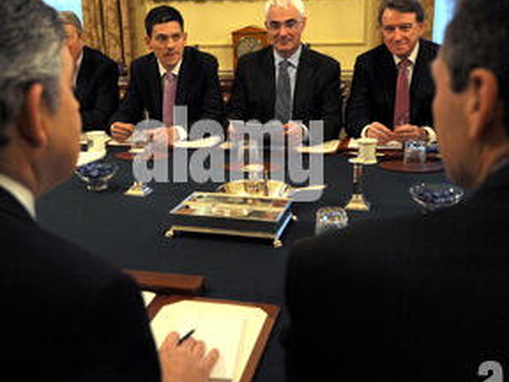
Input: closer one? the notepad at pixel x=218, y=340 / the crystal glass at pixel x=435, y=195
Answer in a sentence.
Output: That's the notepad.
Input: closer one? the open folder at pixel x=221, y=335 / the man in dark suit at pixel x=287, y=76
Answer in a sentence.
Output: That's the open folder.
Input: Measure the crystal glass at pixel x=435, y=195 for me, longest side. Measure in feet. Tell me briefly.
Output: Around 0.4ft, longest side.
